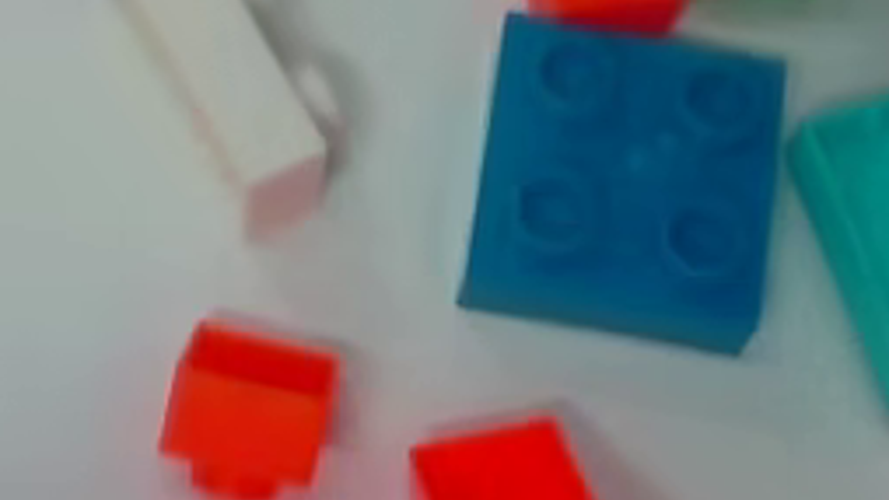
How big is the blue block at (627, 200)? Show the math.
Actual span ≈ 3.2 cm
Edge pixels: (607, 326), (654, 39)
Apparent span = √((654 - 607)² + (326 - 39)²) = 291 px
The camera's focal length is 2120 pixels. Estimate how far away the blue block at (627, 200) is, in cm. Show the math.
Distance = focal length · actual span / apparent span = 2120 · 3.2 / 291 = 23.3 cm
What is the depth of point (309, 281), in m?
0.225
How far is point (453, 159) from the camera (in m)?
0.231
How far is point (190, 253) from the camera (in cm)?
22.4
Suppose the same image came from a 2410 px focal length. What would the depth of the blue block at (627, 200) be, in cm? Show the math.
Distance = focal length · actual span / apparent span = 2410 · 3.2 / 291 = 26.5 cm
